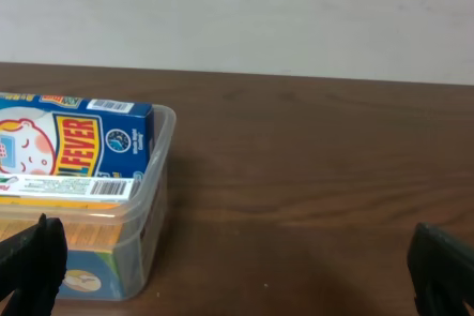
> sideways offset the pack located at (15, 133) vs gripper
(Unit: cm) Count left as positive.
+18.5
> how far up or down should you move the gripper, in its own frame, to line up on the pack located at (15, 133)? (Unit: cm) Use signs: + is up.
-5.7
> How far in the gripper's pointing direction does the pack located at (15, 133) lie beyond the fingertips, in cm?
18.3
